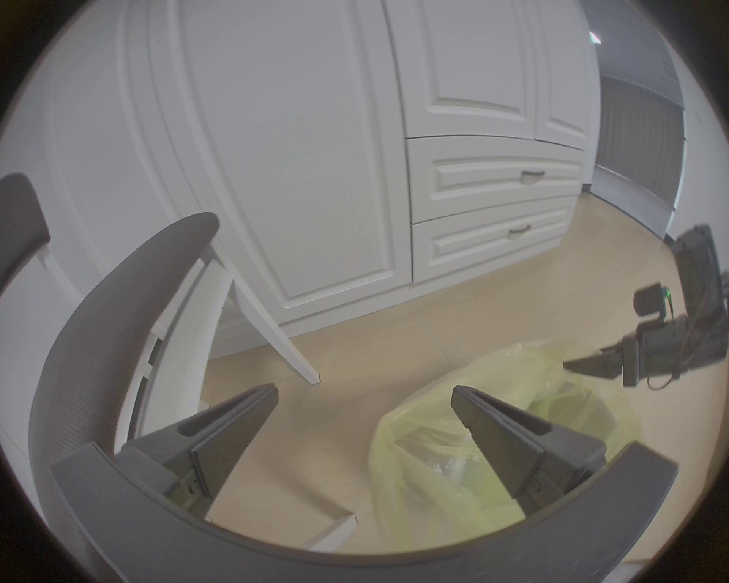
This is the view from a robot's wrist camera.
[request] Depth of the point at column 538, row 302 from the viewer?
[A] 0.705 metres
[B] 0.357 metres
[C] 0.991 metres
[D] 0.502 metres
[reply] D
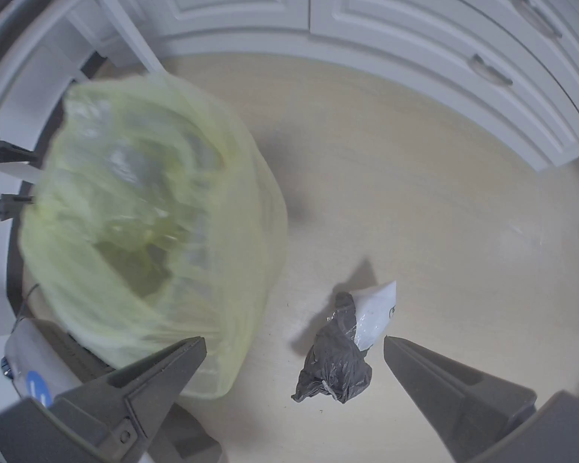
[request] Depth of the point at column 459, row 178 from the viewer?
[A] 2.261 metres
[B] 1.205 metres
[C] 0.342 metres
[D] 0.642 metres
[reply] C
